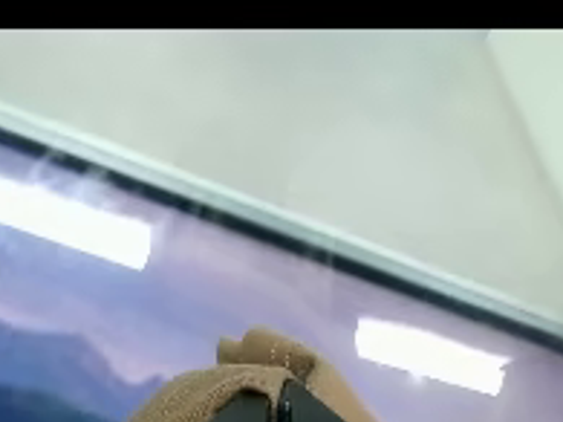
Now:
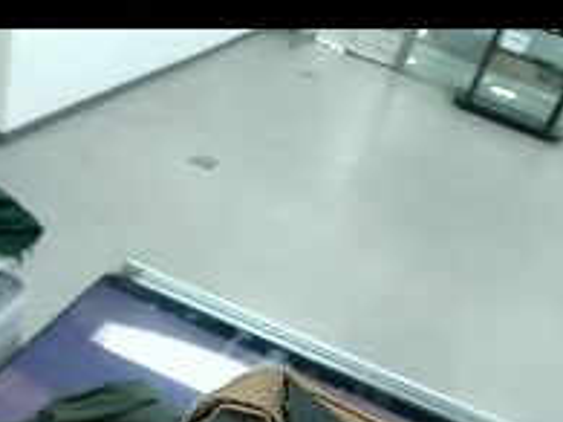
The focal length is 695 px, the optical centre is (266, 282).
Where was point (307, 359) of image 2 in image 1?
[131, 179]
